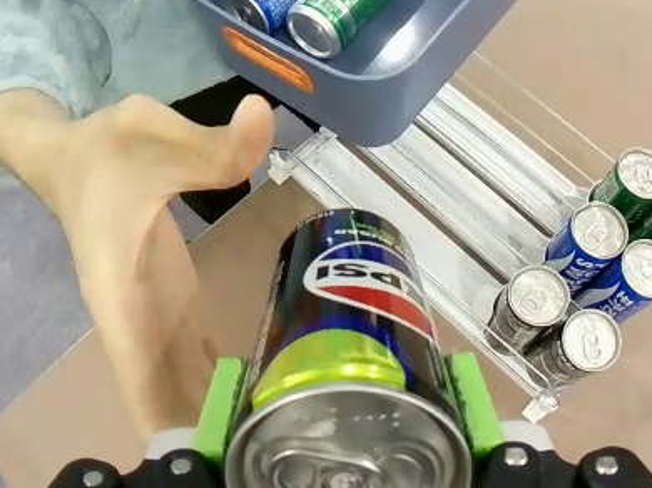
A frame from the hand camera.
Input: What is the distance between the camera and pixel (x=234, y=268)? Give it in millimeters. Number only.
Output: 614
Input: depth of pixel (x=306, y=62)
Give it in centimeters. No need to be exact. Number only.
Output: 38
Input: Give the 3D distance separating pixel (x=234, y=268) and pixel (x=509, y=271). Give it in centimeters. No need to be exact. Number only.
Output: 28
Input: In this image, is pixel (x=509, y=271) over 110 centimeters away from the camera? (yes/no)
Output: no
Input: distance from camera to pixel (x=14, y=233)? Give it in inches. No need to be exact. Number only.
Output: 63
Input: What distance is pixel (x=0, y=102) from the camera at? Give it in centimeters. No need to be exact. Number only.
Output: 28
